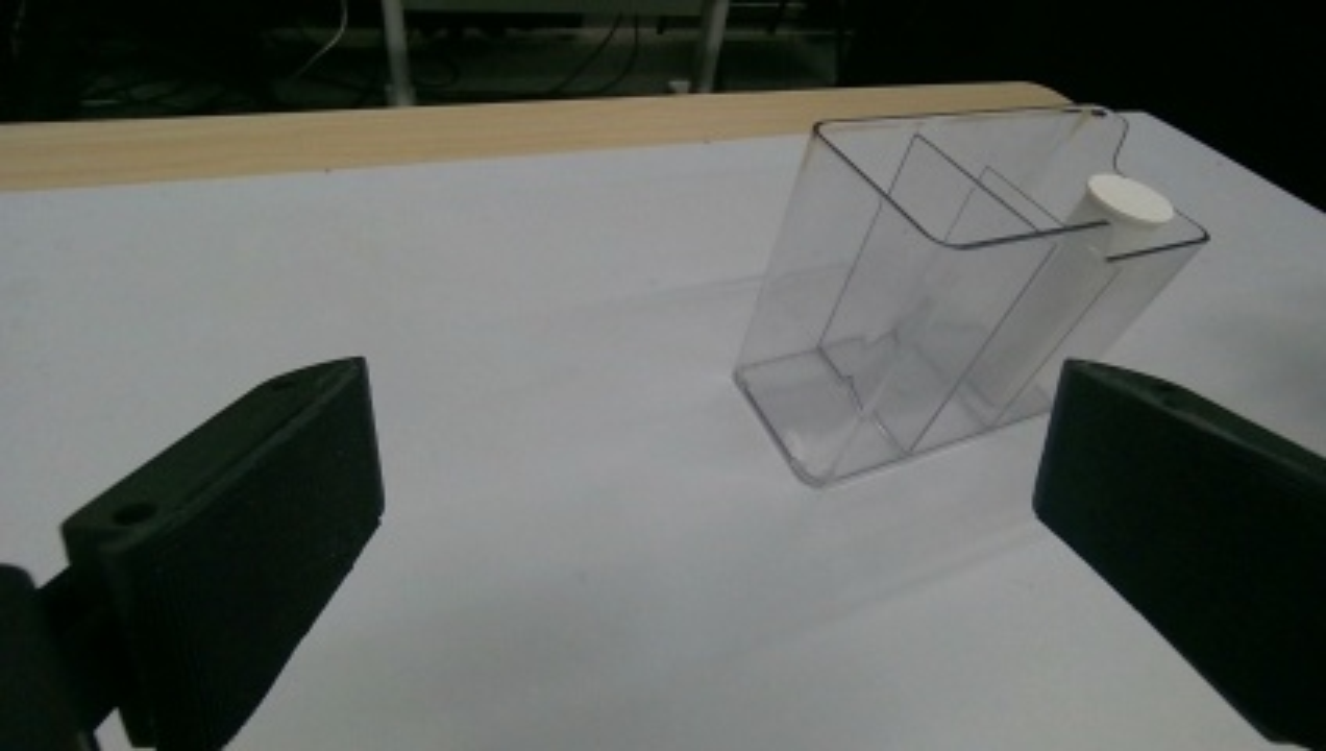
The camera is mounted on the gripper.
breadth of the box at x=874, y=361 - 14 cm
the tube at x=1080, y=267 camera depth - 19 cm
